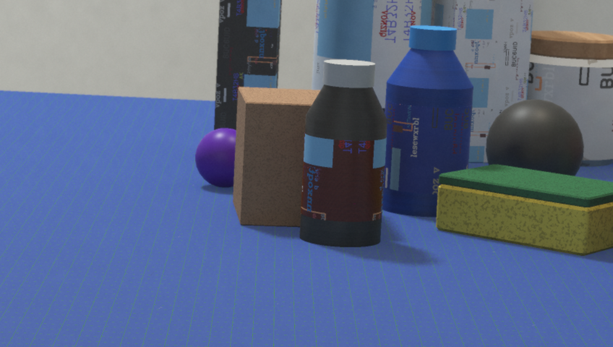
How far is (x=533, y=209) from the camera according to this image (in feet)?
3.79

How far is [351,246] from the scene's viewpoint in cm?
113.1

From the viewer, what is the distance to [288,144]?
1176 millimetres

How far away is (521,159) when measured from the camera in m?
1.31

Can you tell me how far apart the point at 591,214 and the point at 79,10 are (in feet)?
10.49

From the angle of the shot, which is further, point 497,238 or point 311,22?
point 311,22

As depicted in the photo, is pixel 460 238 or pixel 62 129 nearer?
pixel 460 238

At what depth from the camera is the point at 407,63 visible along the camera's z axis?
1.24 m

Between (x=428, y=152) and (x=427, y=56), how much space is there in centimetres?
6.1

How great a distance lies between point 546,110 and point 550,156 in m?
0.03

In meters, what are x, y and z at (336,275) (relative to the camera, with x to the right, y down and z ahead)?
(0.016, 0.055, 1.051)

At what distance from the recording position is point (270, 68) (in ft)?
4.63

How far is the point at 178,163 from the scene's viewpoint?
1.41 m

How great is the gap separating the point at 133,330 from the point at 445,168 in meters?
0.38

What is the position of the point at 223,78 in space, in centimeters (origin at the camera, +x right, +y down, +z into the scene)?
(-6.0, -6.9, 141.5)

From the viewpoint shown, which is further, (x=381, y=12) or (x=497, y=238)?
(x=381, y=12)

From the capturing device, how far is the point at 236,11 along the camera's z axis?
4.616ft
